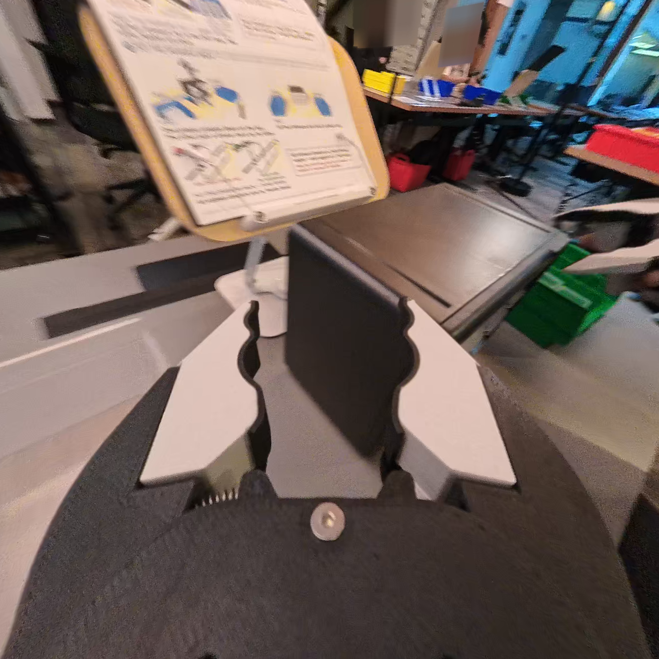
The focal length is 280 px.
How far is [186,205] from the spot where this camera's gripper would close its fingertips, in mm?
224

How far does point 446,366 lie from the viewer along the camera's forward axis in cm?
8.9

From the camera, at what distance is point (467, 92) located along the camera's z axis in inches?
106.17

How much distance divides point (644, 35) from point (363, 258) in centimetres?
825.5

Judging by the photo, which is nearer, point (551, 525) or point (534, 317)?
point (551, 525)

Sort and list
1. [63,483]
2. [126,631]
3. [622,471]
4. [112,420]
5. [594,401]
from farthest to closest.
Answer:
[594,401] → [622,471] → [112,420] → [63,483] → [126,631]

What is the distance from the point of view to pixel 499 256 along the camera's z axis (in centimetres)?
23.9

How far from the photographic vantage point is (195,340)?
0.397 meters

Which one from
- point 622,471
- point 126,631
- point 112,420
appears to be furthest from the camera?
point 622,471

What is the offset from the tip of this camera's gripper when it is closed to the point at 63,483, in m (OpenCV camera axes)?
(-0.253, 0.162, 0.111)

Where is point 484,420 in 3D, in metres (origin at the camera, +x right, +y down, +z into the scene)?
(0.040, 0.024, 0.072)

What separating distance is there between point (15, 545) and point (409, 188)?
127.12 inches

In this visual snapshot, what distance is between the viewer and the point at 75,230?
1609 mm

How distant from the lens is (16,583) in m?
0.217

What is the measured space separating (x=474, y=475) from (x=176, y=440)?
6.9cm

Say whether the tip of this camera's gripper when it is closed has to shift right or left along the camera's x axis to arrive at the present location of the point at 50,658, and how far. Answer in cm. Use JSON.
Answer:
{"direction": "left", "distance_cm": 3.6}

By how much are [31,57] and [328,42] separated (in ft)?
12.654

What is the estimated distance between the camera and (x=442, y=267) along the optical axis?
21.4 cm

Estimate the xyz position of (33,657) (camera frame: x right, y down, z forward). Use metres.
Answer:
(-0.041, 0.046, 0.039)

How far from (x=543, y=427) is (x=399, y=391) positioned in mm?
423

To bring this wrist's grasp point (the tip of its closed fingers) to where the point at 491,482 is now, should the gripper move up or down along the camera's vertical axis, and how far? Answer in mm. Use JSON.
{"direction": "down", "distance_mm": 48}

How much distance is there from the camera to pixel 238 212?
30.5 cm

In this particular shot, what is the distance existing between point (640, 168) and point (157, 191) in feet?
8.378

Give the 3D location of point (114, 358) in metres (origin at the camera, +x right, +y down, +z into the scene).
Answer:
(-0.280, 0.038, 0.360)

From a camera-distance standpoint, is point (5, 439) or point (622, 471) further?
point (622, 471)

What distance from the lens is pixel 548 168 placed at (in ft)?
14.229

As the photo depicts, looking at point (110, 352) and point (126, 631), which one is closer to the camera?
point (126, 631)
